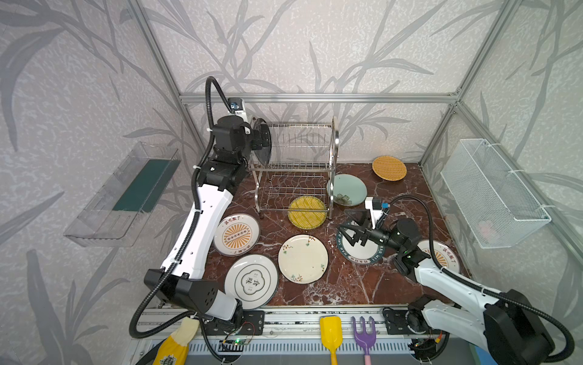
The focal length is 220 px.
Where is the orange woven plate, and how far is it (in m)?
(386, 167), 1.231 m
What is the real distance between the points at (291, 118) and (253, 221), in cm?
51.5
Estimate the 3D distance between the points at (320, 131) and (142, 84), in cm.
74.8
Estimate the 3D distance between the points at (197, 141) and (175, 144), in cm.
13.9
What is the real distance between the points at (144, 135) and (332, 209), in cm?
76.8
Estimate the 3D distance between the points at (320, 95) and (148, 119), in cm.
67.6
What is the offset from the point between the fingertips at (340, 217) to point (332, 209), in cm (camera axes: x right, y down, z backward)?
-0.1, -0.1, -22.4
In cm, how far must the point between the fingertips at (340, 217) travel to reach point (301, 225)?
28.9
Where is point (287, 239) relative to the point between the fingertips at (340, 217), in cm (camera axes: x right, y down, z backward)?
-19.5, 12.3, -20.4
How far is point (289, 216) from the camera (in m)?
1.006
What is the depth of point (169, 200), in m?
0.941
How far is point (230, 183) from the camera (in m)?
0.494
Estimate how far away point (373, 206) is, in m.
0.663
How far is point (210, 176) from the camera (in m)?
0.479
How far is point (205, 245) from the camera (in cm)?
44.9
